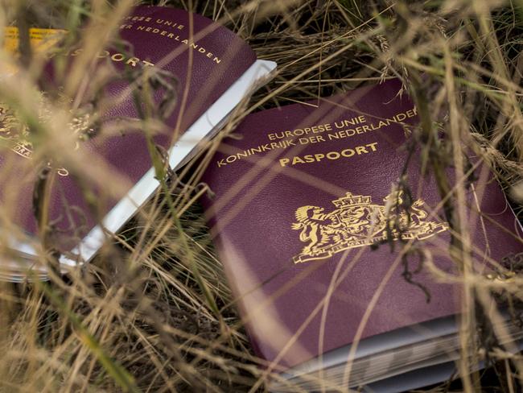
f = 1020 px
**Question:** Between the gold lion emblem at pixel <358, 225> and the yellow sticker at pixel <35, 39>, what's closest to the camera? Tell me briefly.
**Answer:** Going with the gold lion emblem.

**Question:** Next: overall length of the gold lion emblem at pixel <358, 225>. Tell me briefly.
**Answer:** Looks like 4.6 cm.

